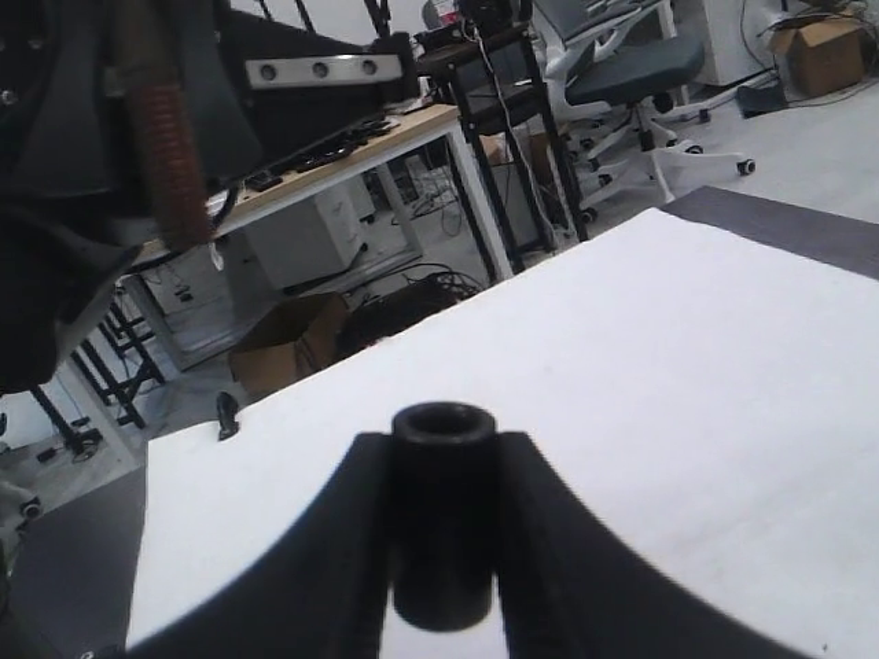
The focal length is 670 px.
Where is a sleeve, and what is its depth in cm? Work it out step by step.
Position in the image: (442, 521)
Edge pixels: (444, 401), (444, 632)
Apparent span = 632 - 401 = 231 px
Actual span ≈ 3.6 cm
Distance from the camera = focal length × actual span / apparent span = 670 × 3.6 / 231 = 10.4 cm
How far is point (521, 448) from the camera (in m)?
0.11
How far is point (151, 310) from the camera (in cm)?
290.6
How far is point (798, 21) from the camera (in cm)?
290.3
